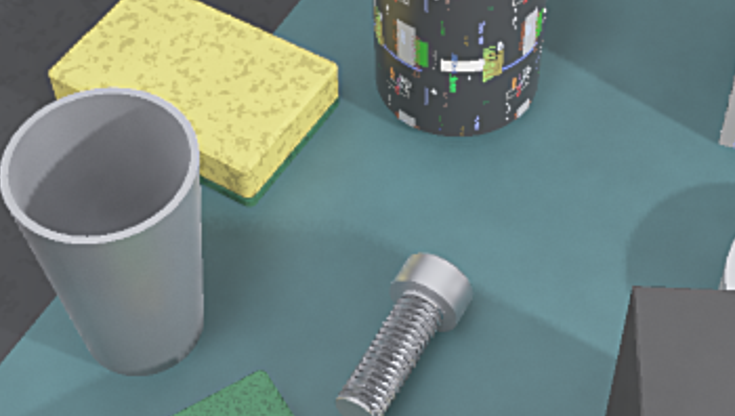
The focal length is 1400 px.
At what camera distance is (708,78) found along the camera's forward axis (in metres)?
0.66

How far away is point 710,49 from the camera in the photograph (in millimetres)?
675

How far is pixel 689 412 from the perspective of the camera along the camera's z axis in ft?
1.49

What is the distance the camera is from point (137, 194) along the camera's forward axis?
564mm

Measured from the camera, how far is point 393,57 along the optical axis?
0.62 meters
